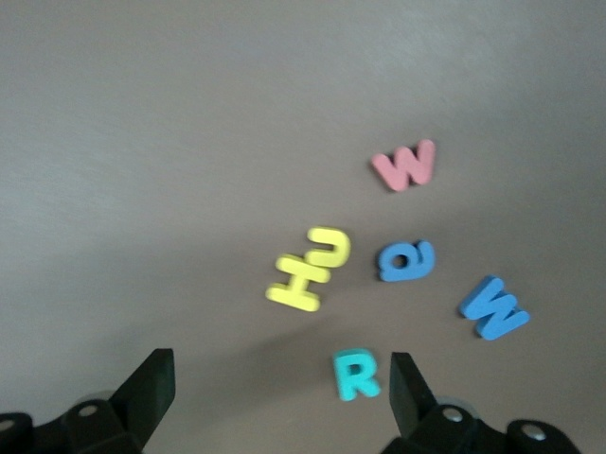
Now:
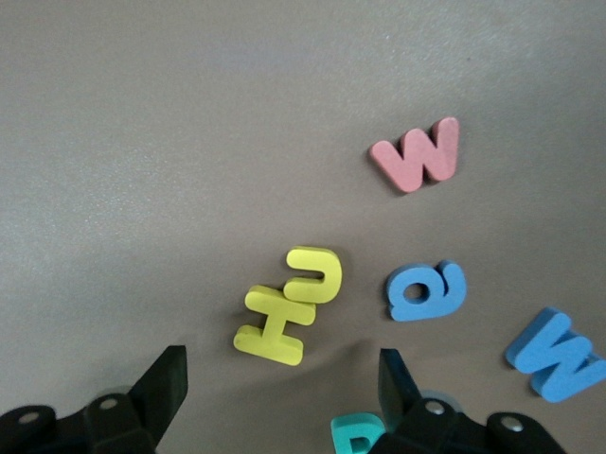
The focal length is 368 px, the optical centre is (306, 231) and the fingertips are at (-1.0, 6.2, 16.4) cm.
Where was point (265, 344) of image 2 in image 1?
[290, 296]
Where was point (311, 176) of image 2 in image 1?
[327, 176]
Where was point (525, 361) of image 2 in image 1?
[471, 312]
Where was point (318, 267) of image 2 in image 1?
[331, 241]
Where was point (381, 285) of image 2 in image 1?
[374, 255]
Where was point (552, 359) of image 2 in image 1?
[490, 310]
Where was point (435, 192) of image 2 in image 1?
[415, 191]
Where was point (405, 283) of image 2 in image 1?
[392, 254]
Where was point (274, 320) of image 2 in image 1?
[297, 278]
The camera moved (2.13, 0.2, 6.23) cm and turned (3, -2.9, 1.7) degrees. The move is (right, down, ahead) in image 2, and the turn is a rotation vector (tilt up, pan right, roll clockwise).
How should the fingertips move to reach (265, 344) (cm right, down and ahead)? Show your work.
In image 1: (290, 296)
Lens distortion: small
Corrected for the turn = (290, 296) rotated by (-3, 2.9, -1.7) degrees = (311, 316)
Parallax in x = 311 - 265 = 46 px
Pixels from centre = 311 - 306 = 5 px
Depth = (focal length × move right - pixels from centre × move ahead) / parallax = (368 × 2.13 - 5 × 6.23) / 46 = (783.84 - 31.15) / 46 = 752.69 / 46 = 16.4 cm
Right of the camera = (x - centre x) × depth / focal length = (265 - 306) × 16.4 / 368 = -1.8 cm
Down from the camera = (y - centre y) × depth / focal length = (344 - 231) × 16.4 / 368 = 5.0 cm
Offset = (right, down, depth) - fingertips = (-1.8, 5.0, 16.4) - (-1.0, 6.2, 16.4) = (-0.8, -1.2, 0.0) cm
Between the fingers? maybe
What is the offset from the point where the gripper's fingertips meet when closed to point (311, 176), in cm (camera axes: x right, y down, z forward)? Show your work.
In image 1: (327, 176)
Lens distortion: small
Corrected for the turn = (327, 176) rotated by (-3, 2.9, -1.7) degrees = (344, 195)
Parallax in x = 344 - 311 = 33 px
Pixels from centre = 344 - 306 = 38 px
Depth = (focal length × move right - pixels from centre × move ahead) / parallax = (368 × 2.13 - 38 × 6.23) / 33 = (783.84 - 236.74) / 33 = 547.1 / 33 = 16.6 cm
Right of the camera = (x - centre x) × depth / focal length = (311 - 306) × 16.6 / 368 = 0.2 cm
Down from the camera = (y - centre y) × depth / focal length = (176 - 231) × 16.6 / 368 = -2.5 cm
Offset = (right, down, depth) - fingertips = (0.2, -2.5, 16.6) - (-1.0, 6.2, 16.4) = (1.2, -8.7, 0.2) cm
Between the fingers? no
